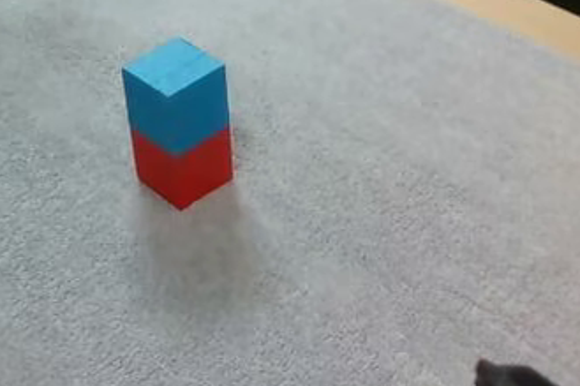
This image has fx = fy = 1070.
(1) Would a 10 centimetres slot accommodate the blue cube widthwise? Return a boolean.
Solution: True
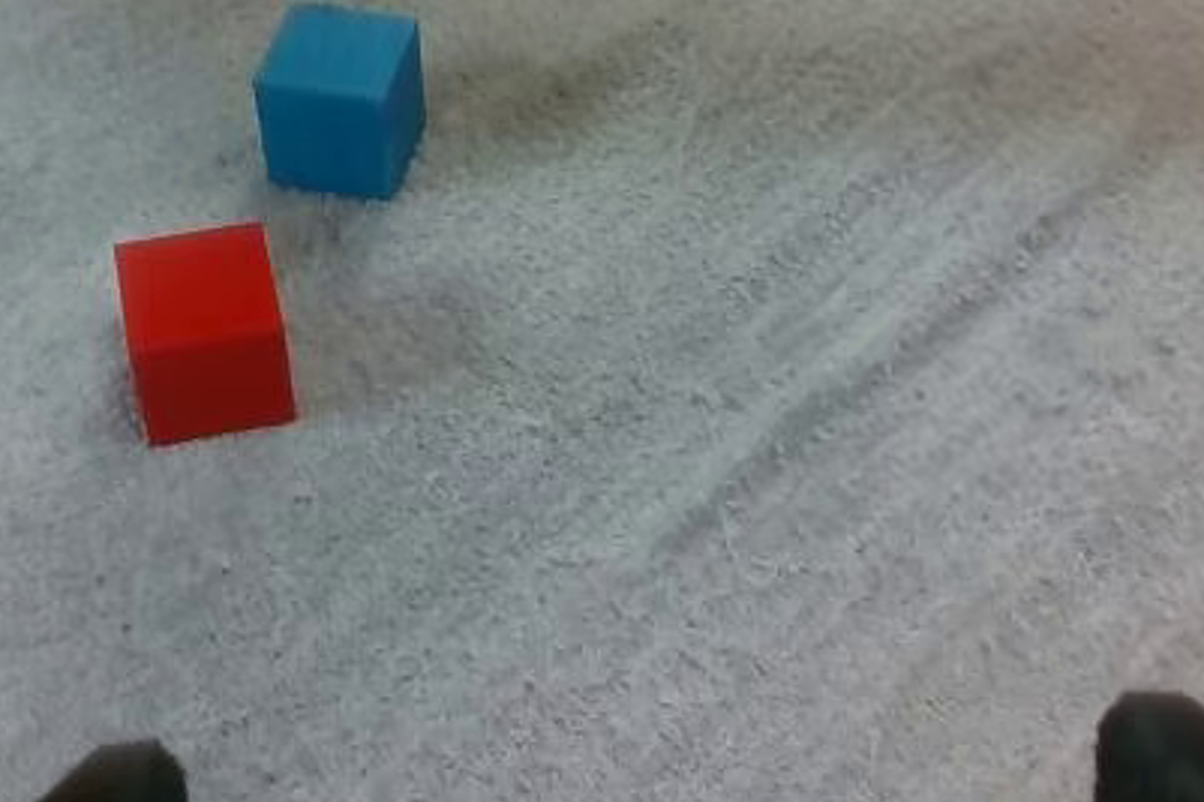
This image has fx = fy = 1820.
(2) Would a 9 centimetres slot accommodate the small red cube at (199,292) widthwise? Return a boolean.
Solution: True
